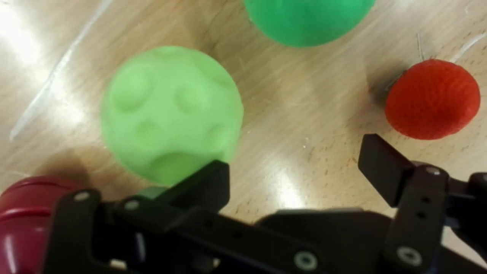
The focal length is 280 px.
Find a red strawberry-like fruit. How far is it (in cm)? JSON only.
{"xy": [432, 99], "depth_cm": 14.2}
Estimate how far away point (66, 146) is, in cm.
16.7
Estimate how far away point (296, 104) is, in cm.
17.5
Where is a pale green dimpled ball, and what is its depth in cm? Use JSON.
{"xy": [171, 110], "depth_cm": 11.8}
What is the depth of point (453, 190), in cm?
10.9
